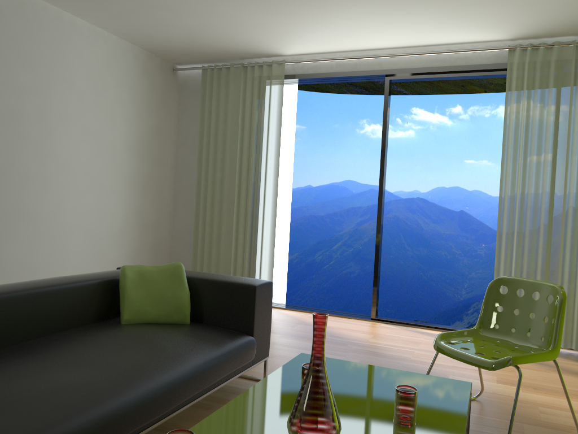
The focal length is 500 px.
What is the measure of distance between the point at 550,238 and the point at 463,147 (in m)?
6.64

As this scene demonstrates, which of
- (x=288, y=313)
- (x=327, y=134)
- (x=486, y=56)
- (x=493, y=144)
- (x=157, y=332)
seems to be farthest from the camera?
(x=327, y=134)

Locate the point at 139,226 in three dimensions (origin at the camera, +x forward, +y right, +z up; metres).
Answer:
(5.32, -1.59, -0.10)

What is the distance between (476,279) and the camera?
10.4m

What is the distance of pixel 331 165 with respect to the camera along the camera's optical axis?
11143mm

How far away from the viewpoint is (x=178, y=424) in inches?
94.8

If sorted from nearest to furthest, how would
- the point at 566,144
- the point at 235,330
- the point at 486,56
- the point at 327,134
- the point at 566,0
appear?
the point at 235,330, the point at 566,0, the point at 566,144, the point at 486,56, the point at 327,134

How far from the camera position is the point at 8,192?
3875 mm

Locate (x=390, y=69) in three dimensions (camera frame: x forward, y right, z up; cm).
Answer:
(489, 99, 144)

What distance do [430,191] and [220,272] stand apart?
6614mm

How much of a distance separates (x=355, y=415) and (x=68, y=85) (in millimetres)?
3832

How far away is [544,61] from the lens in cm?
427

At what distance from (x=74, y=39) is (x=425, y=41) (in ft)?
10.2

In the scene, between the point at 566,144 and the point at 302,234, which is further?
the point at 302,234

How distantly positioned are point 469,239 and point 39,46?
348 inches

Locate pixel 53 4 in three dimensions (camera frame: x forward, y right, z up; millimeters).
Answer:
(4136, -1947, 1751)

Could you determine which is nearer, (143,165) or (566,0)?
(566,0)

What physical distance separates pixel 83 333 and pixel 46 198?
6.93 feet

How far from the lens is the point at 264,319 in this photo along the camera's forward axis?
2976 millimetres

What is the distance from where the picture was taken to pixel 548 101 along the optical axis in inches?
168

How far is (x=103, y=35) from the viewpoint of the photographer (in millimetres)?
4690

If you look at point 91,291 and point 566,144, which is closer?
point 91,291

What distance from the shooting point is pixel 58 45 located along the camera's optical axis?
422 cm
